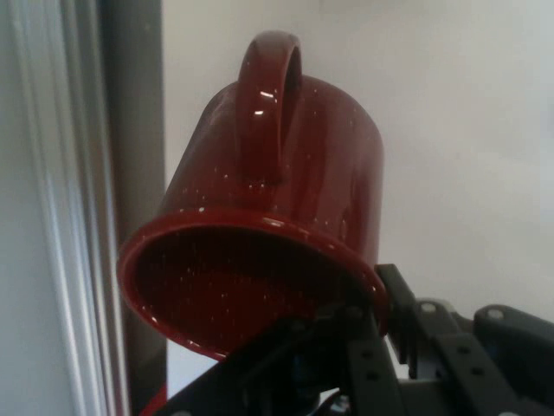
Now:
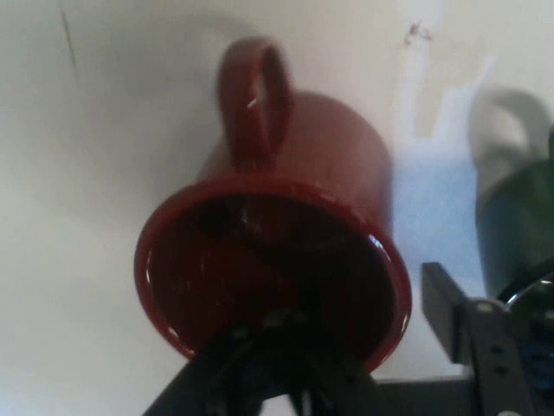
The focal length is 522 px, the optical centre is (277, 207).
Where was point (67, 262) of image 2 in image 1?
hidden
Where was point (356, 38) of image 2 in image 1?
out of view
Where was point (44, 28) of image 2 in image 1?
out of view
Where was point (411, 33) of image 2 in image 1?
out of view
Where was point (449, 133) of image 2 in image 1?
out of view
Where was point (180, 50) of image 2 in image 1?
out of view
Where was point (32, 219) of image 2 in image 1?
hidden
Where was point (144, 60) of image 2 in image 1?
out of view
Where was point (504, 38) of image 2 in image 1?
out of view
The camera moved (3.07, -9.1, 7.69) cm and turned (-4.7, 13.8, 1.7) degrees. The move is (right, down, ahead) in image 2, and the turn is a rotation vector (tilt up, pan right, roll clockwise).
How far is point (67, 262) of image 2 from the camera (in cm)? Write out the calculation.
In image 1: hidden, so can't triangulate
Depth ≈ 30.8 cm
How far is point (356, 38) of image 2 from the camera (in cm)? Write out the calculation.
In image 1: out of view, so can't triangulate
Depth ≈ 20.9 cm
